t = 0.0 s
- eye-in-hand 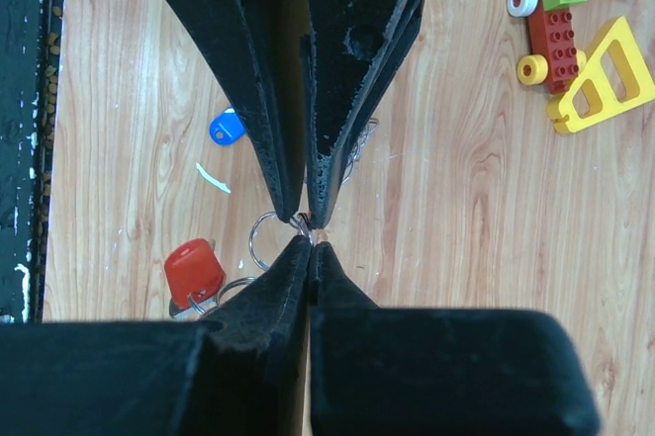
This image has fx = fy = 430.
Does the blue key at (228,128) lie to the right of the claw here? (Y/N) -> N.
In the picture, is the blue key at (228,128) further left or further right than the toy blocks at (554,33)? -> Left.
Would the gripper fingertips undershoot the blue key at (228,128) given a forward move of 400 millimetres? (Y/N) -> N.
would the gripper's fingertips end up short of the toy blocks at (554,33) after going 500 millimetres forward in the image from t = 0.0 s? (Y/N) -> N.
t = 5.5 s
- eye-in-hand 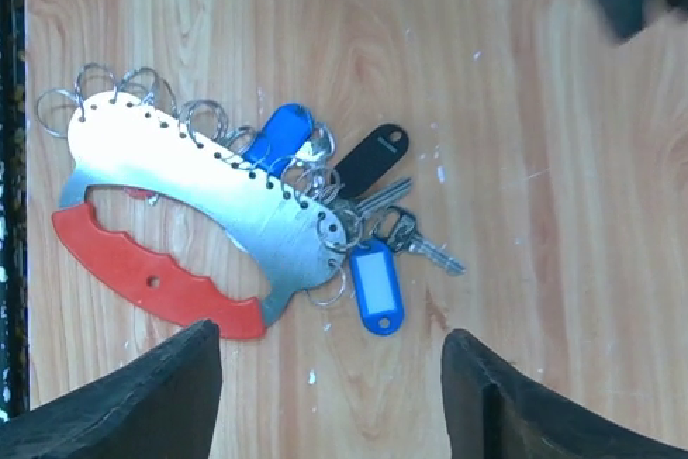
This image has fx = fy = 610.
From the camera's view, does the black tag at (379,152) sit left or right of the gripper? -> Right.
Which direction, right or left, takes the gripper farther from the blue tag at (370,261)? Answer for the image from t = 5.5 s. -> Left.
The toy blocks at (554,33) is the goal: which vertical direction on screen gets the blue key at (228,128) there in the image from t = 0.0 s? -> Up.
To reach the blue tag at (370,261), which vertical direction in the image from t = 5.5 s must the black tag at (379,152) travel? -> Down.
